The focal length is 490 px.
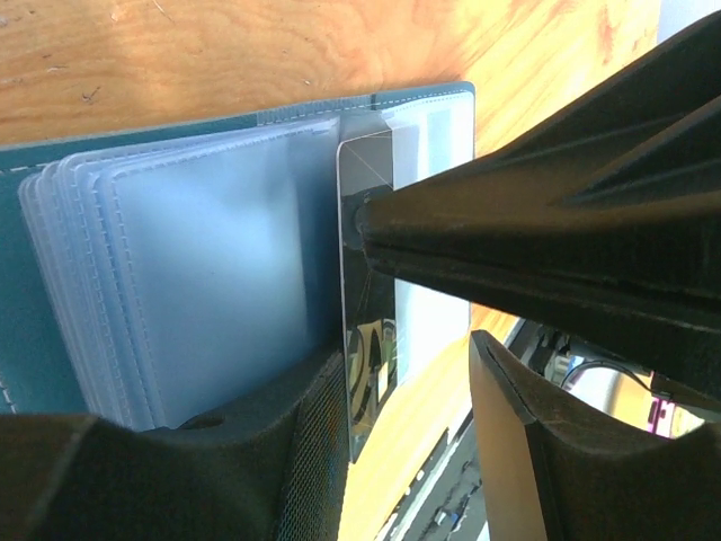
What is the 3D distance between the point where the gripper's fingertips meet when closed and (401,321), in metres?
0.007

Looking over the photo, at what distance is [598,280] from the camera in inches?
2.45

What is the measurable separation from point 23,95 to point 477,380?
0.11 metres

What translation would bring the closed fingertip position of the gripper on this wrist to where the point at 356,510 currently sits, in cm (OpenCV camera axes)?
(-1.7, 7.0, 3.5)

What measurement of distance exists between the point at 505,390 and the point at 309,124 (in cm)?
7.1

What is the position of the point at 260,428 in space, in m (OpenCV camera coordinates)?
(-0.014, 0.023, 0.072)

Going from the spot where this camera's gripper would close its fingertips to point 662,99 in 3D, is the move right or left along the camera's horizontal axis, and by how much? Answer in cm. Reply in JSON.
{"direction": "right", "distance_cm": 4.0}

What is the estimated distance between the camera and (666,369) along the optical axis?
0.06m

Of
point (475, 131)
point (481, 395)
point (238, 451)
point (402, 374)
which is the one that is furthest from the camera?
point (475, 131)

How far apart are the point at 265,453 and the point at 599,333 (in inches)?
1.92

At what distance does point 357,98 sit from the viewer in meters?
0.14

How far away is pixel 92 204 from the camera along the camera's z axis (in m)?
0.07

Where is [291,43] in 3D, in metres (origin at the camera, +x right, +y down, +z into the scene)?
(-0.016, -0.052, 0.115)

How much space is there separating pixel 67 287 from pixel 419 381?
14.5cm

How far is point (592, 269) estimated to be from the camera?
0.06 meters

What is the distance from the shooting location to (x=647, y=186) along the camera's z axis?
65 mm

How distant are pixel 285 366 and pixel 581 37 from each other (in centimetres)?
25.3

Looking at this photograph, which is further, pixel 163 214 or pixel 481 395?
pixel 481 395

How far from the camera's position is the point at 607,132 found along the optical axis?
8.5 centimetres

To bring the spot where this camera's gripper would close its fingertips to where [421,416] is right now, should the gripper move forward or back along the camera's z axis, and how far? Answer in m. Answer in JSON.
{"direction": "forward", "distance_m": 0.061}

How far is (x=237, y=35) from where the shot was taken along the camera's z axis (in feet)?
0.34

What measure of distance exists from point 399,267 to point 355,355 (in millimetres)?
51

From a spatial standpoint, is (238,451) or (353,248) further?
(353,248)

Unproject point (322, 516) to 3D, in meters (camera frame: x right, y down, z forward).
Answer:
(-0.008, 0.053, 0.105)

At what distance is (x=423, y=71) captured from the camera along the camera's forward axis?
155mm

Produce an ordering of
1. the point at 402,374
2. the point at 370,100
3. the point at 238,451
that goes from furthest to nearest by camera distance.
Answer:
1. the point at 402,374
2. the point at 370,100
3. the point at 238,451
